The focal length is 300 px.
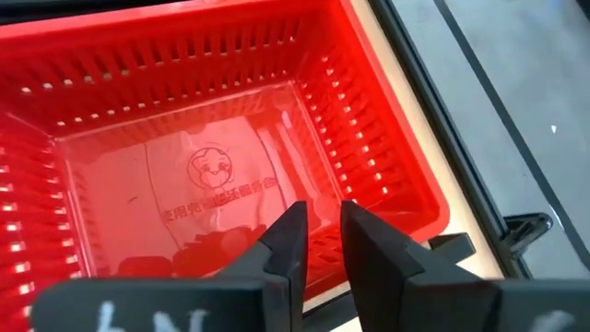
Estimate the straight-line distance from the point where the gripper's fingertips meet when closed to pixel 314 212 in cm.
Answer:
21.3

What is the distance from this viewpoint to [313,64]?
29.6 centimetres

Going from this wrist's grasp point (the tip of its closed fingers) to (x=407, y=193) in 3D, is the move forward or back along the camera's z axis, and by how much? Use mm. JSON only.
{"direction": "forward", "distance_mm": 132}

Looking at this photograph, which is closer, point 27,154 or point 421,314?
point 421,314

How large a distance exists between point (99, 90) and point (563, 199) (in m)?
2.02

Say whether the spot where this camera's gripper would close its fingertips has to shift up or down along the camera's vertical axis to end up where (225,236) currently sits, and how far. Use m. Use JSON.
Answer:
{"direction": "down", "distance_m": 0.049}

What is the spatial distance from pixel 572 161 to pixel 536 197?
0.45 m

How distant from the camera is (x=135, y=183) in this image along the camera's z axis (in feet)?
0.94

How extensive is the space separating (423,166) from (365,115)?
68 millimetres

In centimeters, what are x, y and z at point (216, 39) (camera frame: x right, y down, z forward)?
(-6.3, -10.2, 23.8)

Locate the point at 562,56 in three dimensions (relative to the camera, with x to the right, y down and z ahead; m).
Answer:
(1.649, -0.681, 1.827)

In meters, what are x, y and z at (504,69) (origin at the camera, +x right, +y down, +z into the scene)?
(1.179, -0.549, 1.668)

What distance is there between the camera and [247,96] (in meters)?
0.33

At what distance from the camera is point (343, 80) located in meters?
0.27

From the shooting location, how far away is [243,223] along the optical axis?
300 millimetres

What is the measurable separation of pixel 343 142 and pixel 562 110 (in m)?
2.07

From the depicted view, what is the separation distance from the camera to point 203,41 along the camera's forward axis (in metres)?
0.23

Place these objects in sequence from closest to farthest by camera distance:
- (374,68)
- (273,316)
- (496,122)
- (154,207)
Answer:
(273,316) < (374,68) < (154,207) < (496,122)

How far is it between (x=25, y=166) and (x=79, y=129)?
5.7cm

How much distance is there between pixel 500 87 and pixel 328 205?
1.76 m

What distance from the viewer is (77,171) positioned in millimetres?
277

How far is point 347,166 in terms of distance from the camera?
0.31 meters

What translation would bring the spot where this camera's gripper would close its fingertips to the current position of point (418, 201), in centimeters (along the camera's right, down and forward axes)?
(8.5, 0.8, 12.3)

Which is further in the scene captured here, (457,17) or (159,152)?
(457,17)

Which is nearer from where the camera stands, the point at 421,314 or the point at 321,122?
the point at 421,314

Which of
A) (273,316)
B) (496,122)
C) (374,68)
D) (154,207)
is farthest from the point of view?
(496,122)

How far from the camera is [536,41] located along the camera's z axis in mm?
1803
